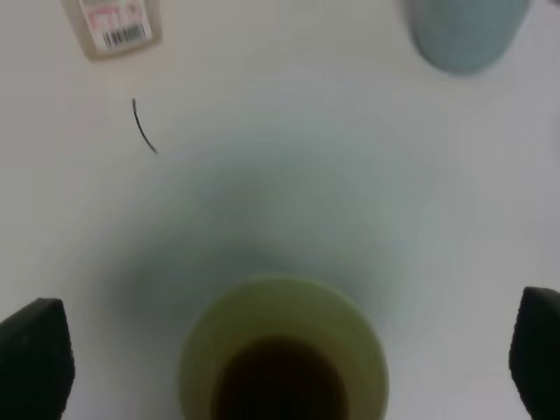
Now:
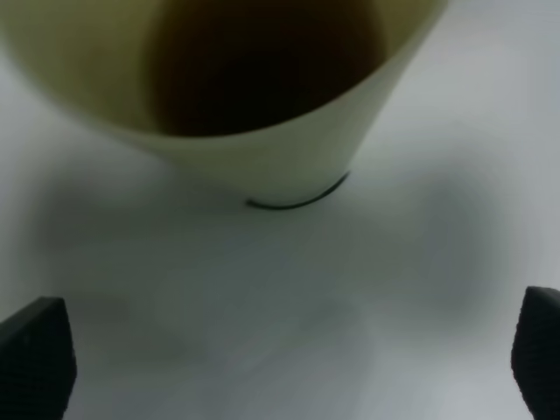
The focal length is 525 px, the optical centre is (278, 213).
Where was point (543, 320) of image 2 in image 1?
on the gripper
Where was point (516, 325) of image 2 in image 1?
on the gripper
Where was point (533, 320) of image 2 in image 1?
on the gripper
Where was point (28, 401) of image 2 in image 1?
on the gripper
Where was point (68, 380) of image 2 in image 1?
on the gripper
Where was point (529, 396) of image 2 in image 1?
on the gripper
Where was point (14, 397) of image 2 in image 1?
on the gripper
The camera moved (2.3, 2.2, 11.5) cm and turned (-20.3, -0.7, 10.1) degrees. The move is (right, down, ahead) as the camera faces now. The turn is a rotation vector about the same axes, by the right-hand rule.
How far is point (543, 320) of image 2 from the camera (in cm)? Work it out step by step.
Same point in image 1: it moves with the camera, so can't triangulate
Depth by eye ≈ 10.4 cm
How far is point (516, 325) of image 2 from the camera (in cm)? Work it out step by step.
Same point in image 1: it moves with the camera, so can't triangulate
Depth by eye ≈ 11.0 cm
